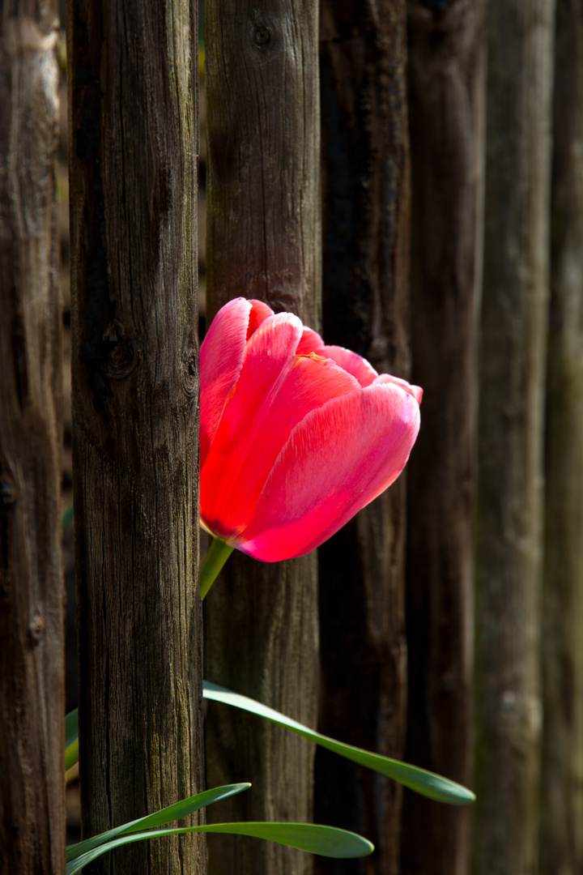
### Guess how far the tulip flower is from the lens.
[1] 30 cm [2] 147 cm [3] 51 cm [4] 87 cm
1

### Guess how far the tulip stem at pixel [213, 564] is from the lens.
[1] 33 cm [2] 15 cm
1

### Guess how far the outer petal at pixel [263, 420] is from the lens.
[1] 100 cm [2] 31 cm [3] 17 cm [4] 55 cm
2

